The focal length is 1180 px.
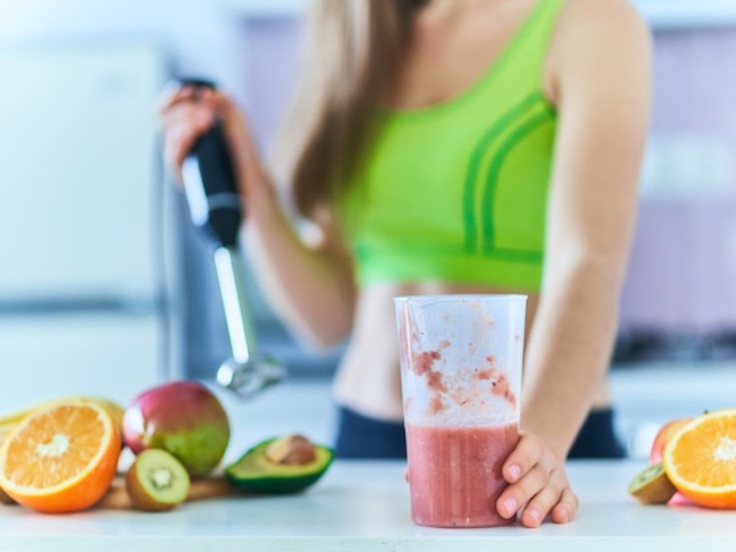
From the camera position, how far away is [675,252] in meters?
2.91

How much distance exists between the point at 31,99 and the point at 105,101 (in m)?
0.20

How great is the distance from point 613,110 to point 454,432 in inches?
21.3

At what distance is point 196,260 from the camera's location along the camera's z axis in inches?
115

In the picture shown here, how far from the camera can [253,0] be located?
289cm

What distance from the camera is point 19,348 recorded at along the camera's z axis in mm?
2881

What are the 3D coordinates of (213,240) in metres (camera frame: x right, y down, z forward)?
(-0.16, -0.04, 1.20)

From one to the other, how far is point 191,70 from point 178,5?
16 cm

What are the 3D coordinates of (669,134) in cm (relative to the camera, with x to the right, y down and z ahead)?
(75, -35, 294)

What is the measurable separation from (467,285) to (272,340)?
1.53 meters

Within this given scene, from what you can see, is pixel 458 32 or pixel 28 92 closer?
pixel 458 32

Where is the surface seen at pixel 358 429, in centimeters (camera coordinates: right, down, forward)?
(-1, 19, 146)

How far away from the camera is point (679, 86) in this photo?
9.58 ft

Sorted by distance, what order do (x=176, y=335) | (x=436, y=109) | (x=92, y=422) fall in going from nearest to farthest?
(x=92, y=422)
(x=436, y=109)
(x=176, y=335)

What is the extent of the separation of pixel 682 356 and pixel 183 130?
1.82 metres

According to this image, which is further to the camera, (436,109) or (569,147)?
(436,109)

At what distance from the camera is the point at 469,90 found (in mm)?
1390

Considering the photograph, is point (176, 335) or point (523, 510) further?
point (176, 335)

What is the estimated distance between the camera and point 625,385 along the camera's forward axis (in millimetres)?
2654

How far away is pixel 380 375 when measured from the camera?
56.3 inches

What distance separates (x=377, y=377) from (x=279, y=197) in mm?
311

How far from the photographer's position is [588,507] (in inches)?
33.5

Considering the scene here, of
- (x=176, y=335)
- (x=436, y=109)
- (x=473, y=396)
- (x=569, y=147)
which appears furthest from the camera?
(x=176, y=335)
